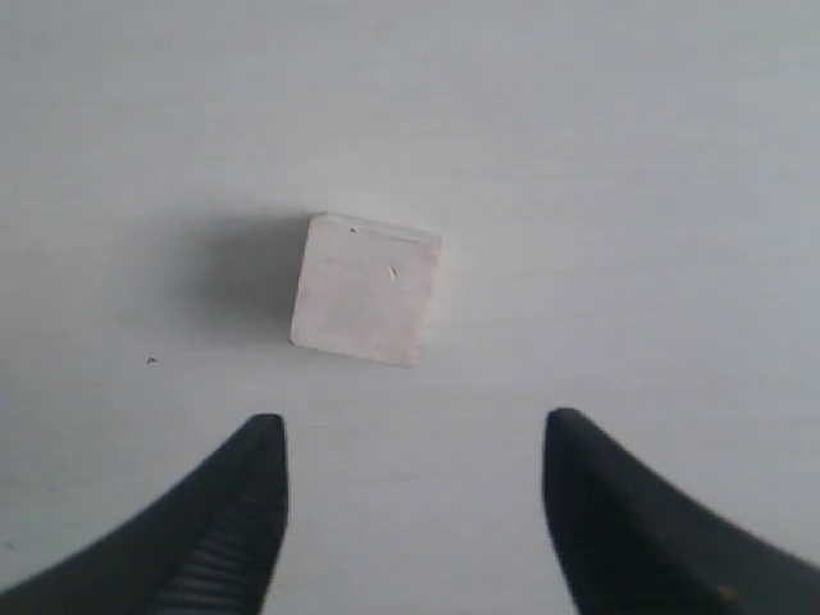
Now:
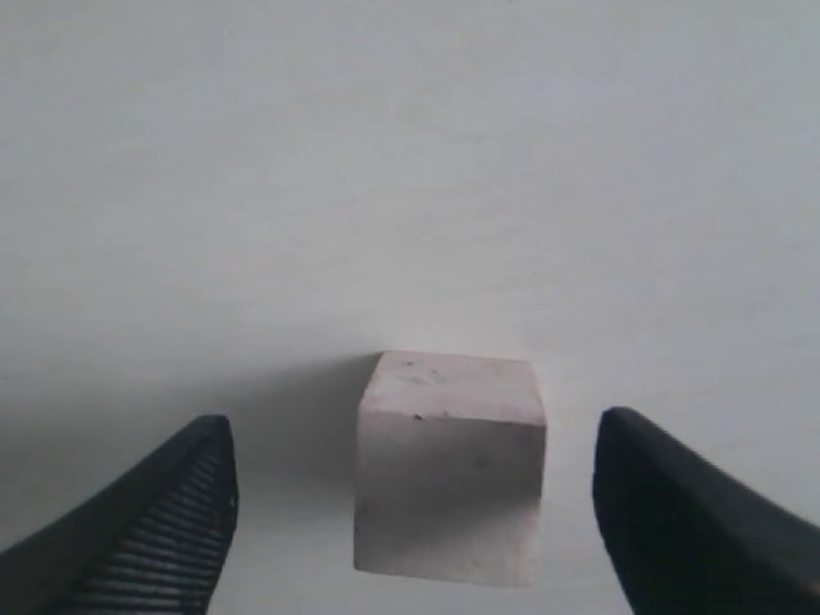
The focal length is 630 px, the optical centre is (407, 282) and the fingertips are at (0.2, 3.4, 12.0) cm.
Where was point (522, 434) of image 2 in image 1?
[423, 251]
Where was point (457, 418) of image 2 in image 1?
[380, 235]
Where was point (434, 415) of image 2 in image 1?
[364, 231]
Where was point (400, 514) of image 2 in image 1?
[329, 303]
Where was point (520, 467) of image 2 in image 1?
[419, 275]
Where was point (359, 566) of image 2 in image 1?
[293, 340]
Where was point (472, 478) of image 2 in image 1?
[384, 281]
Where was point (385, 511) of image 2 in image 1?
[318, 300]
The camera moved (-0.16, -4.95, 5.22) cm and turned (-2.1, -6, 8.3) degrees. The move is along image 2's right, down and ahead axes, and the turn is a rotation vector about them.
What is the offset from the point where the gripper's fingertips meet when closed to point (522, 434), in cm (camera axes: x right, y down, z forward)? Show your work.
Match in image 1: (423, 251)
Lens distortion: small
Corrected for the turn = (423, 251) rotated by (2.1, 6, -8.3) degrees = (483, 221)
Shift in y = 221 - 434 = -213 px
Pixels from centre = 221 - 282 = -61 px
Depth = (focal length × move down - pixels from centre × move ahead) / shift = (630 × (-4.95) - (-61) × 5.22) / (-213) = (-3118.5 - (-318.42)) / (-213) = -2800.08 / (-213) = 13.1 cm
Right of the camera = (x - centre x) × depth / focal length = (522 - 407) × 13.1 / 630 = 2.4 cm
Down from the camera = (y - centre y) × depth / focal length = (434 - 282) × 13.1 / 630 = 3.2 cm
From the fingertips = (right, down, depth) - fingertips = (2.4, 3.2, 13.1) - (0.2, 3.4, 12.0) = (2.2, -0.2, 1.1) cm
Would closing now pinch that exact spot? maybe
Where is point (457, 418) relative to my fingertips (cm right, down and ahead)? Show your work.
Match in image 1: (380, 235)
Lens distortion: small
Corrected for the turn = (380, 235) rotated by (2.1, 6, -8.3) degrees = (438, 211)
Shift in y = 211 - 418 = -207 px
Pixels from centre = 211 - 282 = -71 px
Depth = (focal length × move down - pixels from centre × move ahead) / shift = (630 × (-4.95) - (-71) × 5.22) / (-207) = (-3118.5 - (-370.62)) / (-207) = -2747.88 / (-207) = 13.3 cm
Right of the camera = (x - centre x) × depth / focal length = (457 - 407) × 13.3 / 630 = 1.1 cm
Down from the camera = (y - centre y) × depth / focal length = (418 - 282) × 13.3 / 630 = 2.9 cm
From the fingertips = (right, down, depth) - fingertips = (1.1, 2.9, 13.3) - (0.2, 3.4, 12.0) = (0.9, -0.5, 1.3) cm
Would closing now pinch that exact spot? maybe
